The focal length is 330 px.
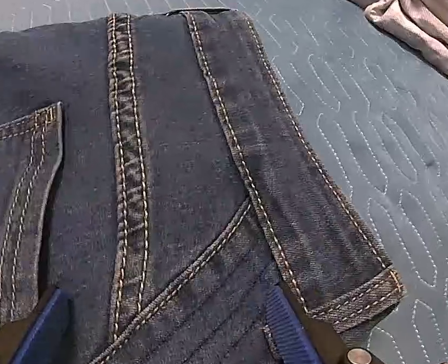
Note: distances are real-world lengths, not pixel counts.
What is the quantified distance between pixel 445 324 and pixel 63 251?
0.204 metres

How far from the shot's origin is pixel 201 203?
131 mm

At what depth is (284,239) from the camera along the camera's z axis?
0.128 m

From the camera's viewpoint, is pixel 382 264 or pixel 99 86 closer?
pixel 382 264

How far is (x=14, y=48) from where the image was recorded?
151 millimetres

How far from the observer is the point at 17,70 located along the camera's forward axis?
0.480 feet

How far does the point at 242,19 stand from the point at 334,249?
13.9cm

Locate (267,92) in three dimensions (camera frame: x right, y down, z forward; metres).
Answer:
(0.023, -0.045, 0.166)

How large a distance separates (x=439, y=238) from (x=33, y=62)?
26.2 cm

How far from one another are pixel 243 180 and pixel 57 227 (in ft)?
0.251

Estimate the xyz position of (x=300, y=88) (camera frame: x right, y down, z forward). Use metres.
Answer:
(0.057, -0.069, 0.237)

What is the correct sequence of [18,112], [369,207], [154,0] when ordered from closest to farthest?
[18,112] → [369,207] → [154,0]

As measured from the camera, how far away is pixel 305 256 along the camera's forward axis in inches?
4.89

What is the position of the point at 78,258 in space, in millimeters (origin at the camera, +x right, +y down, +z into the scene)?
(-53, 28, 112)

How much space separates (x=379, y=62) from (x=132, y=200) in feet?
0.928

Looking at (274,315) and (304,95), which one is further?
(304,95)

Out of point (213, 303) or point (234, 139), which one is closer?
point (213, 303)

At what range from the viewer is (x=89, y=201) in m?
0.123

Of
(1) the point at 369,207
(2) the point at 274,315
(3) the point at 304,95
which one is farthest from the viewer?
(3) the point at 304,95

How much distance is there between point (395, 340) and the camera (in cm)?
14.4

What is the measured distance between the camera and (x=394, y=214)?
18.9cm

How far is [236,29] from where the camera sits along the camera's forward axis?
0.179 meters

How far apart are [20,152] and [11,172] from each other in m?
0.010
